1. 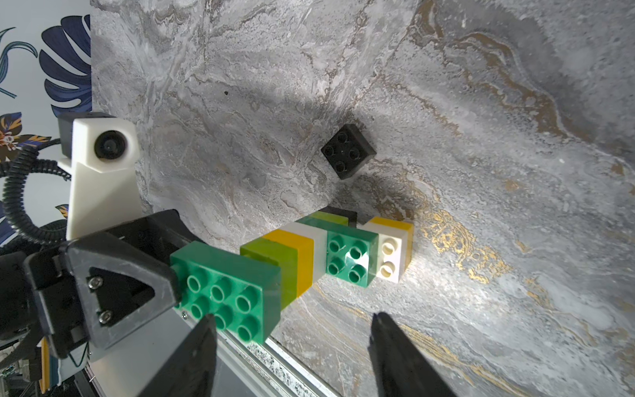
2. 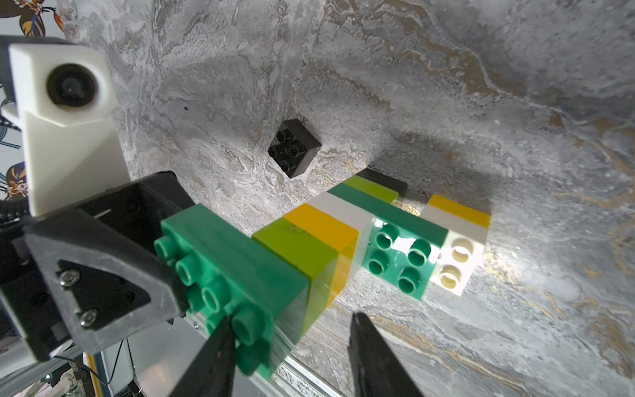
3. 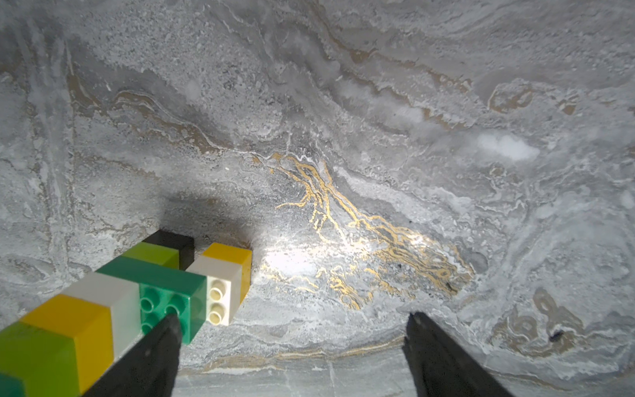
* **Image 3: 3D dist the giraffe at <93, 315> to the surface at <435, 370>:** 15.6cm
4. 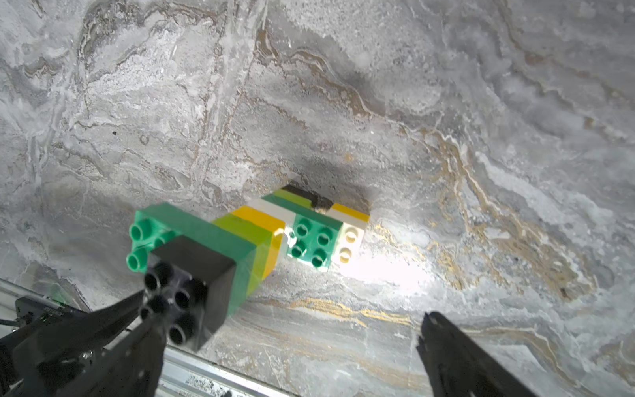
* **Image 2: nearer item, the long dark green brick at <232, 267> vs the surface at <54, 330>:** the long dark green brick at <232, 267>
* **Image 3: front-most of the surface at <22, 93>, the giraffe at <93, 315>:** the giraffe at <93, 315>
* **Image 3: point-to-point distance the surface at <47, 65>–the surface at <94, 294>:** 16.5cm
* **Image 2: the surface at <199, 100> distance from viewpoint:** 27.6cm
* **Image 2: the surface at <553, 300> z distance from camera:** 15.9cm
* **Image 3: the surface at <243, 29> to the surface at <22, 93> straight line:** 18.6cm
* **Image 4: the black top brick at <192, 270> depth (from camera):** 10.8cm
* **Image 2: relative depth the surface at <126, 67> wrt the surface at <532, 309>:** 17.8cm
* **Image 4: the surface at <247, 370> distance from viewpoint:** 31.0cm
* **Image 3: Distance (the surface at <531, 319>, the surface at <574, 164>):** 9.8cm
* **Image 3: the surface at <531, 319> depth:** 19.5cm
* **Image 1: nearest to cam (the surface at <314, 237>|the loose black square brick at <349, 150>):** the surface at <314, 237>
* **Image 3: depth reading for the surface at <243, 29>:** 15.8cm
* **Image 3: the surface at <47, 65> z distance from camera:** 17.5cm
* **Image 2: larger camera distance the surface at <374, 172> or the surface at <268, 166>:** the surface at <268, 166>
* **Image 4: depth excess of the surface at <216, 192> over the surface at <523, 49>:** 9.0cm
